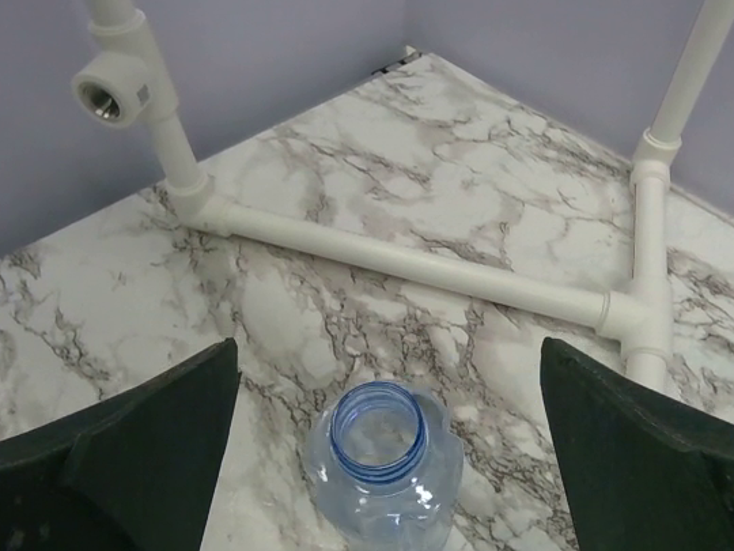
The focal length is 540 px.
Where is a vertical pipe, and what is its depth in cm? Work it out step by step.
Position in the image: (700, 56)
Edges: (689, 37), (719, 51)
Span in the image = sqrt((719 - 689)^2 + (51 - 37)^2) = 33 px
Actual span ≈ 2.4 cm
Distance = focal length * actual span / span in the image = 540 * 2.4 / 33 = 39.3 cm
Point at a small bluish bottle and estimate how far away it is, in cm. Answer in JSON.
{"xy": [383, 460], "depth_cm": 16.6}
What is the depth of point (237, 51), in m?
0.509
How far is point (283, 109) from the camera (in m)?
0.589
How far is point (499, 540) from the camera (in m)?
0.308
